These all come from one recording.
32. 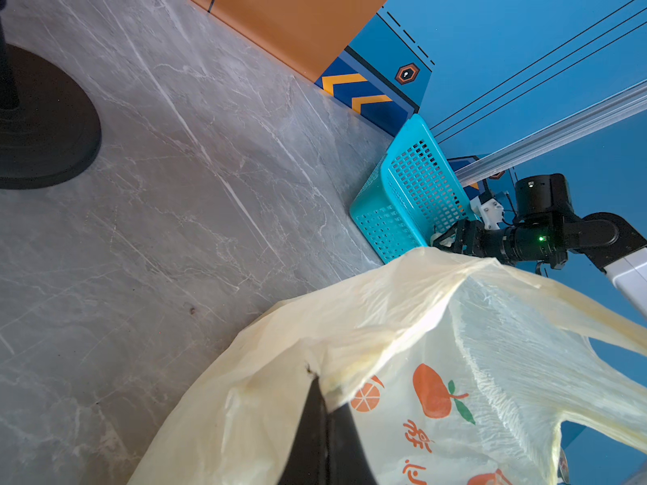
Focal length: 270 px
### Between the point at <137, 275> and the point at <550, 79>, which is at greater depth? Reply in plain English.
The point at <550, 79>.

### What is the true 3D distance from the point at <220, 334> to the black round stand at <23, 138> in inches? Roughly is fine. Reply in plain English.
9 inches or so.

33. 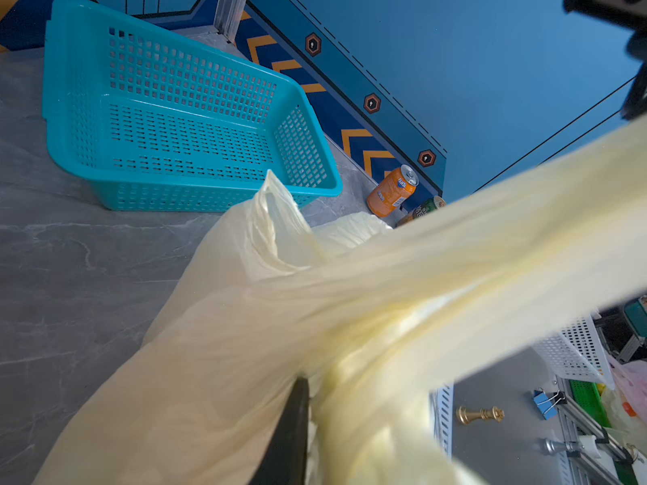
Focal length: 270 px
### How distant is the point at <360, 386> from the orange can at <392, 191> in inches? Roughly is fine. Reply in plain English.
Somewhere around 22 inches.

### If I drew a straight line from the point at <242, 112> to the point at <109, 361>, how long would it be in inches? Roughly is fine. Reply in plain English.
The distance is about 17 inches.

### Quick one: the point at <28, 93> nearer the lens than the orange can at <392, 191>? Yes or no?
yes

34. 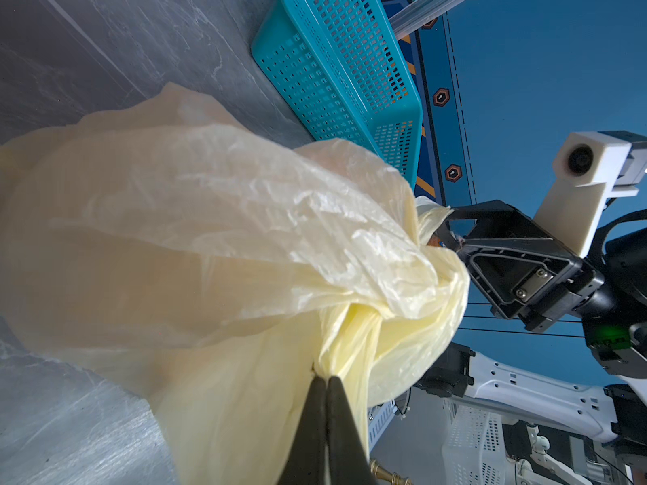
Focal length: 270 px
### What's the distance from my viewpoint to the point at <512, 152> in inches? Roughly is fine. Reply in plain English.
26 inches, roughly.

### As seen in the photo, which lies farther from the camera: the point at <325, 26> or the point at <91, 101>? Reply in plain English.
The point at <325, 26>.

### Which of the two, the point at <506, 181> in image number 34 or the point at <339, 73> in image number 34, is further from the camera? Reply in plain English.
I'd go with the point at <506, 181> in image number 34.

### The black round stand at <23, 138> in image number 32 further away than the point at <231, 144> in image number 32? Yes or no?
no

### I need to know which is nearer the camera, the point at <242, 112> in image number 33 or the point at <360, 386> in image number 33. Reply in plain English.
Closer: the point at <360, 386> in image number 33

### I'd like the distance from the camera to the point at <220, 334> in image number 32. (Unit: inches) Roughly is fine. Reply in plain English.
11 inches.

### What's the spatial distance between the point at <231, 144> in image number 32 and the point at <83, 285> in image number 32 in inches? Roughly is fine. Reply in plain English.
The distance is about 8 inches.

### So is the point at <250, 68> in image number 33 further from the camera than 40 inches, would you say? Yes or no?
no

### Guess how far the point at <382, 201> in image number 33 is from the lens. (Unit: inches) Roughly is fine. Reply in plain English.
Roughly 25 inches from the viewpoint.

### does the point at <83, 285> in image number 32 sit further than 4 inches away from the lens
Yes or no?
yes

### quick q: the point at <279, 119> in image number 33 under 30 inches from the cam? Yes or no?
yes

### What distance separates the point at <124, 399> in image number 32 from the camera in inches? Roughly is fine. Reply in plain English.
Roughly 9 inches.

